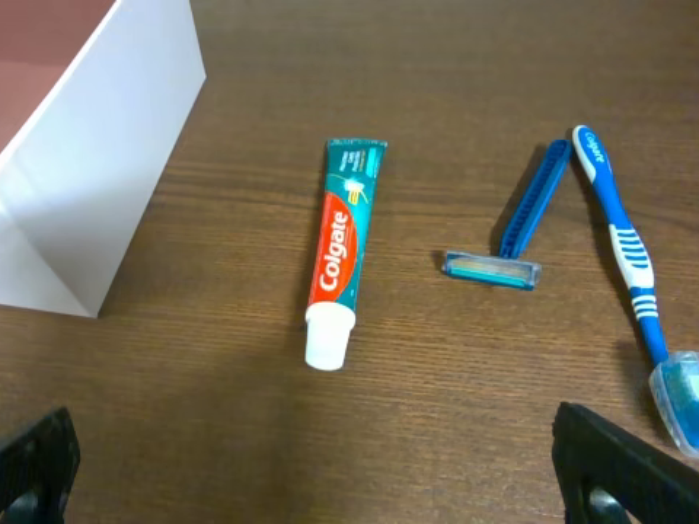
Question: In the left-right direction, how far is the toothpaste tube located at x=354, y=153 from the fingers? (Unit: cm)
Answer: My estimate is 2.7 centimetres to the right.

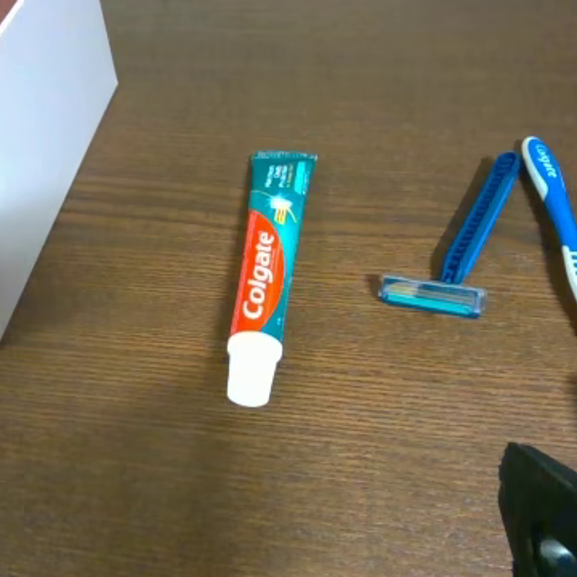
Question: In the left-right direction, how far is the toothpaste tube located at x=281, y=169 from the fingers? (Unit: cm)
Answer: My estimate is 2.7 centimetres to the right.

